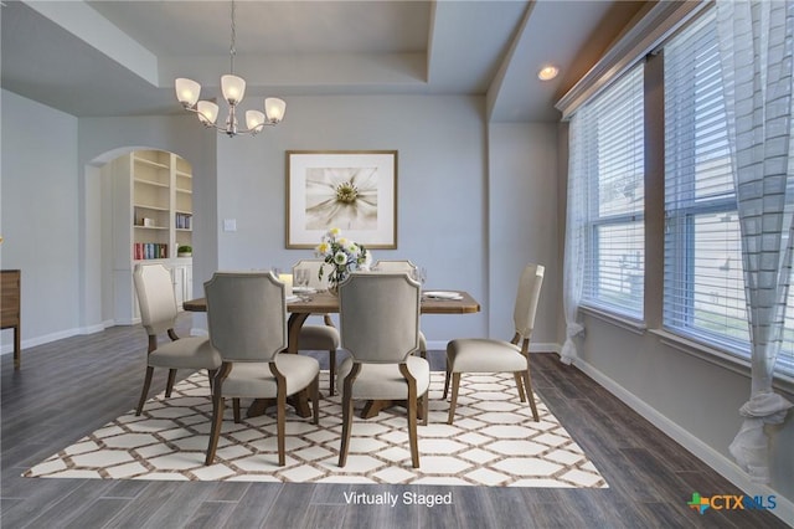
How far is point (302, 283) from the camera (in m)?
3.932
